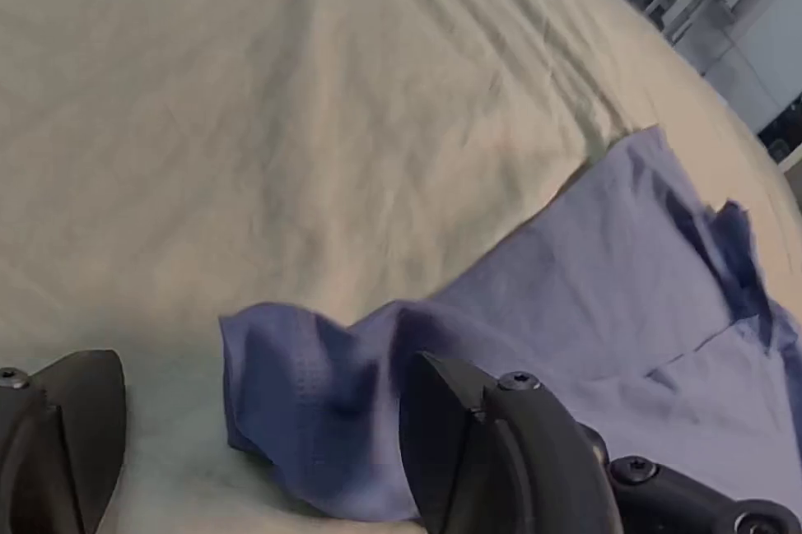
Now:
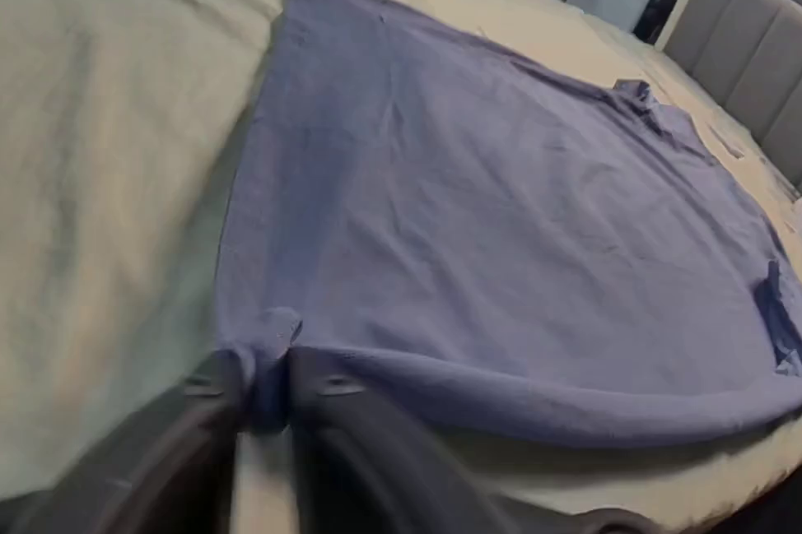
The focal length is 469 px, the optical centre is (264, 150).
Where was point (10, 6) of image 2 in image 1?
out of view
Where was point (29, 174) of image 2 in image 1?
[227, 140]
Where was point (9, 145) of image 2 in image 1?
[206, 92]
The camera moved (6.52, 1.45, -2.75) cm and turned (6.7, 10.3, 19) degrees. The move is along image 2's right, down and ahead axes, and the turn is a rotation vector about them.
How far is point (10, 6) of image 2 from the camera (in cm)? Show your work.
In image 1: out of view, so can't triangulate
Depth: about 31.2 cm
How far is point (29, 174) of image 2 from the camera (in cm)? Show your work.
In image 1: (227, 140)
Lens distortion: too large to triangulate
Depth: about 19.6 cm
